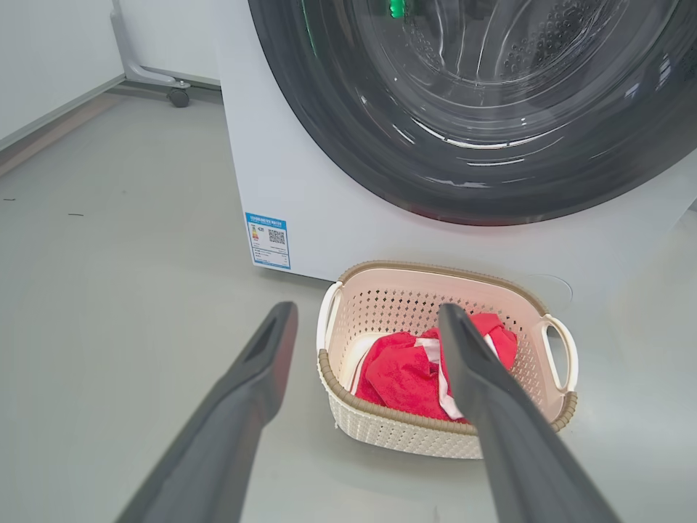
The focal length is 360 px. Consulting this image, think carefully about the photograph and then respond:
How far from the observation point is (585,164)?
36.7 cm

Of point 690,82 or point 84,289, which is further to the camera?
point 84,289

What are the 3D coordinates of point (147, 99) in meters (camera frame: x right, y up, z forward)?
(-0.664, 0.538, 1.237)

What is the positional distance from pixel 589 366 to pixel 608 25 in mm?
506

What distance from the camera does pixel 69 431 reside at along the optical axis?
45.1 centimetres

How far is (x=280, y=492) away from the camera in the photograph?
0.414 meters

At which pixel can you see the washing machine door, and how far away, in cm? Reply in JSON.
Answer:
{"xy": [359, 144], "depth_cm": 42.6}

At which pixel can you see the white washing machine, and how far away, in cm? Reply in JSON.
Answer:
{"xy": [316, 188], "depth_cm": 51.3}

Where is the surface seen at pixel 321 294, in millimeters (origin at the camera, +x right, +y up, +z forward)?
(-47, -61, 652)

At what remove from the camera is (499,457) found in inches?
2.50

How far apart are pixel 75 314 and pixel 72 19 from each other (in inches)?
32.53

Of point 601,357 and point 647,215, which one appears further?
point 601,357

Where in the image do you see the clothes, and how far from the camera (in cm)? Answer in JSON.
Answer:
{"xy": [396, 375], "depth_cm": 43.9}

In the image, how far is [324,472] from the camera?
433 millimetres

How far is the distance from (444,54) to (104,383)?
0.610 meters

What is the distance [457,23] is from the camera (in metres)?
0.382

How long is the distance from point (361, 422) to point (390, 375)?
0.081 m

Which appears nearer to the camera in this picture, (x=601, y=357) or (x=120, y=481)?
(x=120, y=481)

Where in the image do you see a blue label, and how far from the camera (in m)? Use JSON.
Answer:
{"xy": [269, 240], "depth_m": 0.603}

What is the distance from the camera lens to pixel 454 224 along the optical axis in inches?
19.55

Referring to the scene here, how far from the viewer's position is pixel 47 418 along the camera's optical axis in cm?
46.2

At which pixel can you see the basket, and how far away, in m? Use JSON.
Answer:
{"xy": [418, 436], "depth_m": 0.376}
